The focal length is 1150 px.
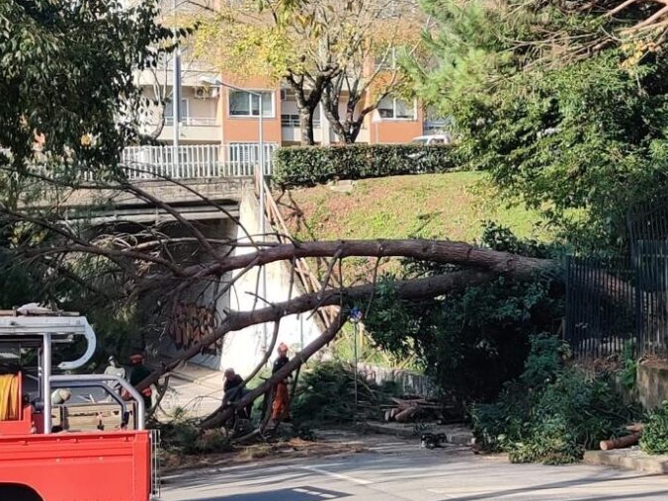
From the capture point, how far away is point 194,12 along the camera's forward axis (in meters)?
47.7

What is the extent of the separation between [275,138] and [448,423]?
44.5 metres

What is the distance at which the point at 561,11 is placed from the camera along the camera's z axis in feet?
71.9

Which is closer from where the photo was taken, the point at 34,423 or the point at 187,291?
the point at 34,423

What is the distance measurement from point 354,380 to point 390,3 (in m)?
23.8

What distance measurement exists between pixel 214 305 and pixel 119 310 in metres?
2.62

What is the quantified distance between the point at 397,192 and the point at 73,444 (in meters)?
30.4

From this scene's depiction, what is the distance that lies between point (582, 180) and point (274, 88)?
32906 mm

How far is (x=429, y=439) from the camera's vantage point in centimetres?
1942

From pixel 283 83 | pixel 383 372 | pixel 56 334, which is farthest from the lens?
pixel 283 83

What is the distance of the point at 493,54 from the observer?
22.2 m

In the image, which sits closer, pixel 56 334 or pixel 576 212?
pixel 56 334

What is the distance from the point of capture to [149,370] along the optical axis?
18549 millimetres

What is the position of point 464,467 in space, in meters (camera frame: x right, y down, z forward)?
(1.90, 3.15, 16.61)

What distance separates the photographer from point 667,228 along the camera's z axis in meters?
19.3

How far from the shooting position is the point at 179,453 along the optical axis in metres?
18.9

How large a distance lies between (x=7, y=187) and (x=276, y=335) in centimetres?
567

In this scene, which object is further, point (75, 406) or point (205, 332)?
point (205, 332)

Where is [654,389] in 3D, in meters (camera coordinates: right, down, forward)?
(5.04, 2.19, 18.19)

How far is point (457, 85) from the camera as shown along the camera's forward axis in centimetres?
2269

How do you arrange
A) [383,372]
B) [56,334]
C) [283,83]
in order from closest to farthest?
[56,334] < [383,372] < [283,83]

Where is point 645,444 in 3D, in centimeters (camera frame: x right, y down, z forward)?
(446, 277, 1651)

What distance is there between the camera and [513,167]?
80.3 ft
